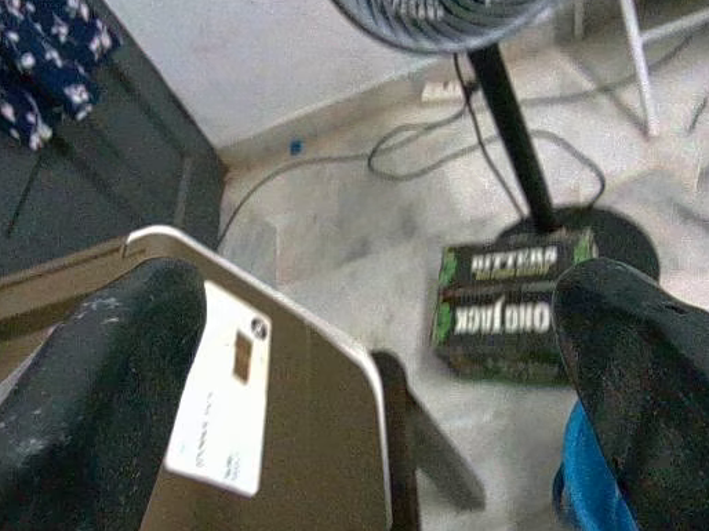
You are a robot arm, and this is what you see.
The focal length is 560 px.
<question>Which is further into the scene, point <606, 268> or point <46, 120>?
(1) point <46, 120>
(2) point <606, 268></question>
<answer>(1)</answer>
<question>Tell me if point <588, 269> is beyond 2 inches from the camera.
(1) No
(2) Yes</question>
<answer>(2)</answer>
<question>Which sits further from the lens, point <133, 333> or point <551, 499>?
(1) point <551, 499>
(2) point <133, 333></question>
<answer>(1)</answer>
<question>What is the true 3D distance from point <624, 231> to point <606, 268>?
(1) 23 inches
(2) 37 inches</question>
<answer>(2)</answer>
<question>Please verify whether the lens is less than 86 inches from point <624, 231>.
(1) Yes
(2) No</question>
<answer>(1)</answer>
